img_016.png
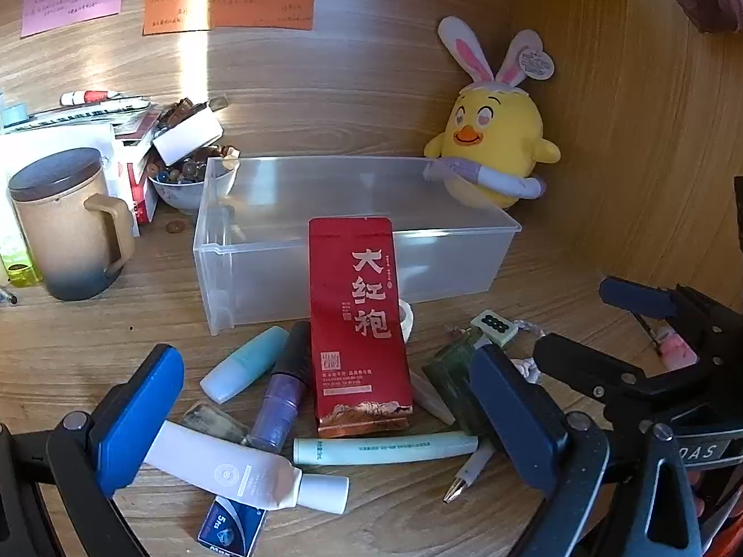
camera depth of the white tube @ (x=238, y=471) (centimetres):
14.4
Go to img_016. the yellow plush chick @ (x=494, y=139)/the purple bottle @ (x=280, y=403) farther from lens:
yellow plush chick
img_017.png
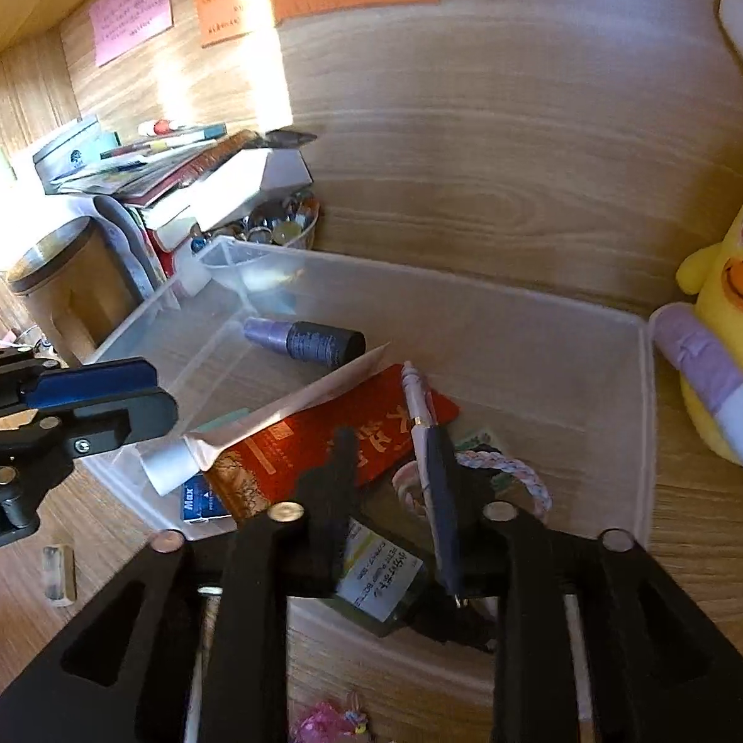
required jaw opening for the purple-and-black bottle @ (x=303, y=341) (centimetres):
2.5
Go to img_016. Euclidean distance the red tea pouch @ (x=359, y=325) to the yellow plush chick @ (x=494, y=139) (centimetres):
30.3
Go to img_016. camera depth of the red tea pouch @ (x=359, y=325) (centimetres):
18.9
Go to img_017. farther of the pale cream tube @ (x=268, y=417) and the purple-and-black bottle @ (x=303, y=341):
purple-and-black bottle
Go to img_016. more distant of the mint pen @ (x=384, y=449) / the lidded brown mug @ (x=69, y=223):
lidded brown mug
